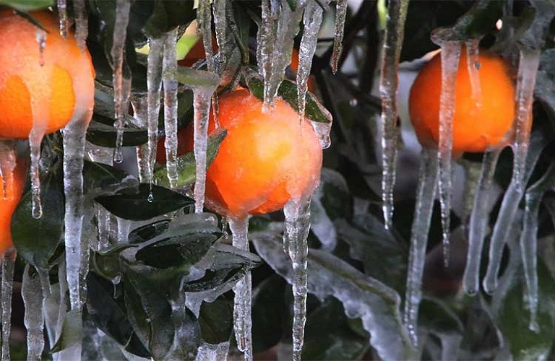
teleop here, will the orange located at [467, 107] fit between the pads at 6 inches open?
yes
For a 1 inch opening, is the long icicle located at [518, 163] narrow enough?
yes
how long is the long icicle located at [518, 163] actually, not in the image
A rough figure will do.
My estimate is 7 inches.
